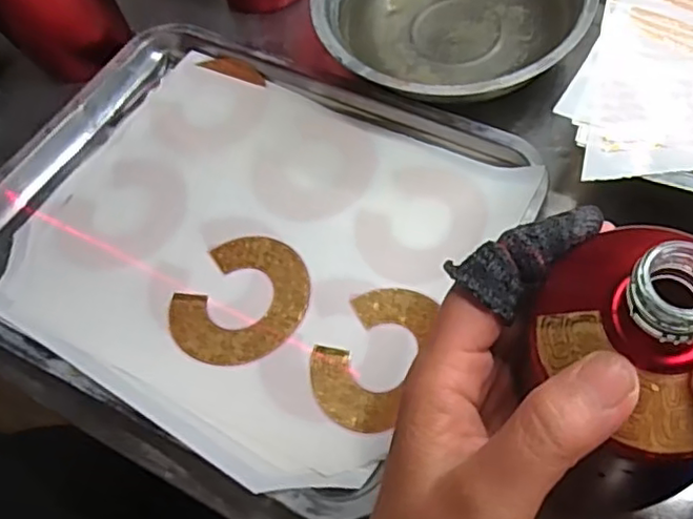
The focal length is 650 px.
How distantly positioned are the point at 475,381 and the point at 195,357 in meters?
0.231

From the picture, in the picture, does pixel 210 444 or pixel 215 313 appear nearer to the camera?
pixel 210 444

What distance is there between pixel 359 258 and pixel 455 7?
22.7 cm

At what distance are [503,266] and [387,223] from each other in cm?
21.4

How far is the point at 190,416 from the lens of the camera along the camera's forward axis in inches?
15.19

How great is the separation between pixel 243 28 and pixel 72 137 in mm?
151

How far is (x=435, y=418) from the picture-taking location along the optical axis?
0.692ft

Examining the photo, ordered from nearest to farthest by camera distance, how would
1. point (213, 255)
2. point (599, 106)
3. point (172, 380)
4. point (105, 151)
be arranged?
point (599, 106) < point (172, 380) < point (213, 255) < point (105, 151)

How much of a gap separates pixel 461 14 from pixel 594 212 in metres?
0.330

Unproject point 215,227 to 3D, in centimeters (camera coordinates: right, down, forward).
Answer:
(-8.2, -2.2, 45.6)

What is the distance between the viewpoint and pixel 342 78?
0.489 metres

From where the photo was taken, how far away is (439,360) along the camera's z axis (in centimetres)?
21.6

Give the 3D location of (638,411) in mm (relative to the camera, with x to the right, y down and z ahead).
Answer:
(85, 45, 182)

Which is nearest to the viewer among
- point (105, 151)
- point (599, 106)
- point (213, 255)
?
point (599, 106)

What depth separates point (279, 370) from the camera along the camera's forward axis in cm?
40.0

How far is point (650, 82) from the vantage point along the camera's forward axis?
0.368 m

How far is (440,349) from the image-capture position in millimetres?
217

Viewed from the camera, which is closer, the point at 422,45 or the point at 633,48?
the point at 633,48

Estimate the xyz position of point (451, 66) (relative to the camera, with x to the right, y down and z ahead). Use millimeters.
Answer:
(78, -144, 472)

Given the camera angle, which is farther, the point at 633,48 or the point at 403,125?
the point at 403,125

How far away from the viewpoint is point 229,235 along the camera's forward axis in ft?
1.479

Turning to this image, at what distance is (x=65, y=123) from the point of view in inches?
20.49
